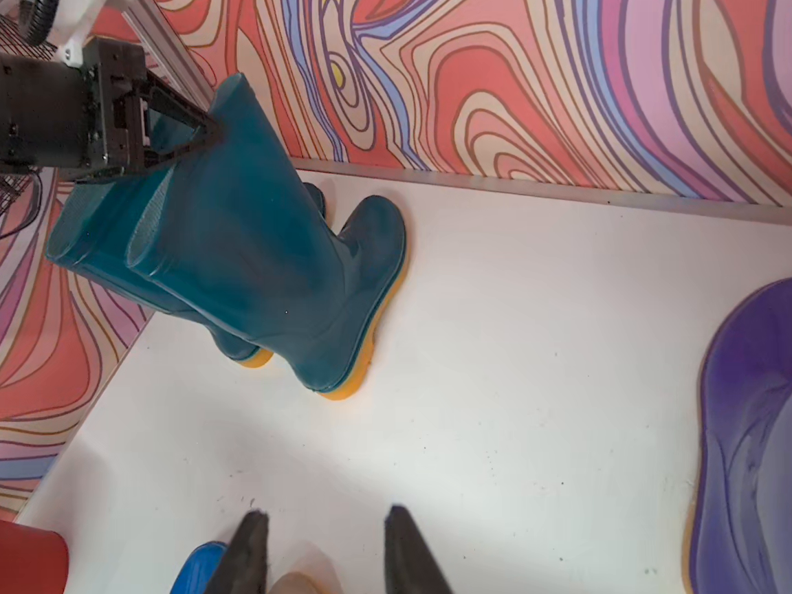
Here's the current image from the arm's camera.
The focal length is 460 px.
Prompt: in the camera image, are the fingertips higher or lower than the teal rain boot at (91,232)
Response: lower

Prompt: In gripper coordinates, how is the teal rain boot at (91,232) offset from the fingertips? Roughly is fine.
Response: left 18 cm, down 5 cm and forward 27 cm

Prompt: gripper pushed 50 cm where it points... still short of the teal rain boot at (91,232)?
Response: no

